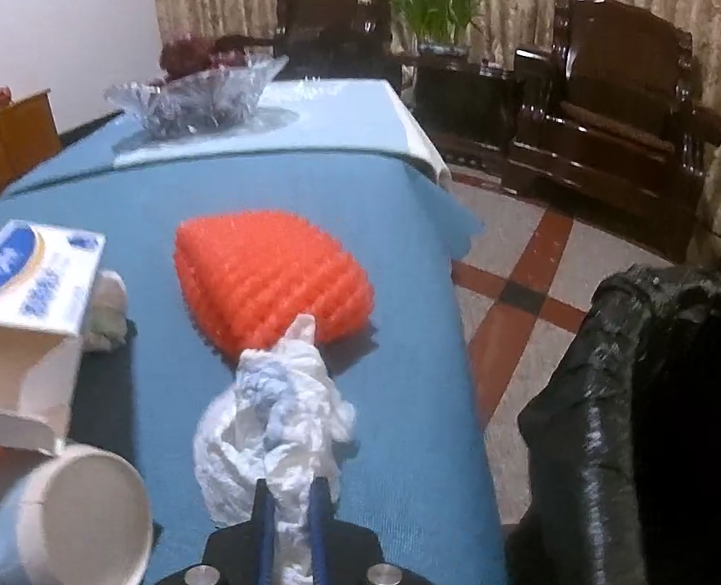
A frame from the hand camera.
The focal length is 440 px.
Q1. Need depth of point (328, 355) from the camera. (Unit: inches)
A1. 7.7 in

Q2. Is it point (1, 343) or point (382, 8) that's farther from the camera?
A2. Point (382, 8)

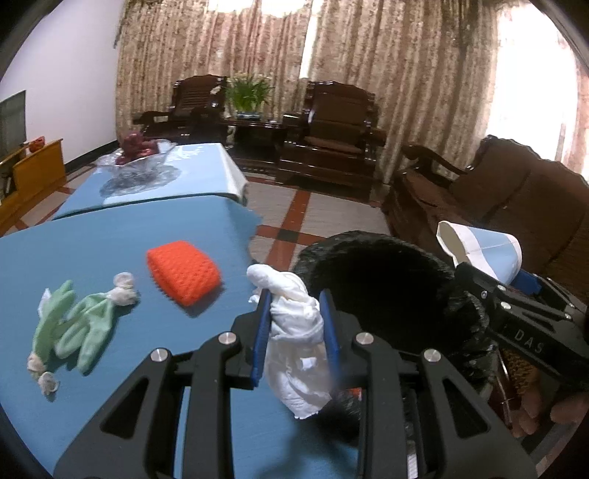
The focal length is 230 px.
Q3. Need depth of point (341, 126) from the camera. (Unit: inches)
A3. 79.4 in

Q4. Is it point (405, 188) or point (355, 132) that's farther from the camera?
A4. Point (355, 132)

